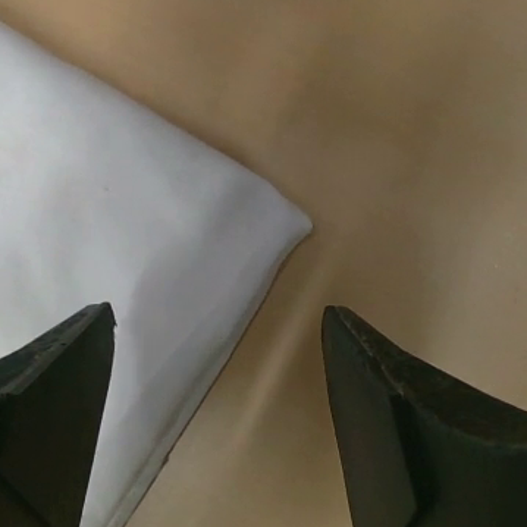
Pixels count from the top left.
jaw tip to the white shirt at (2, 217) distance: 79 millimeters
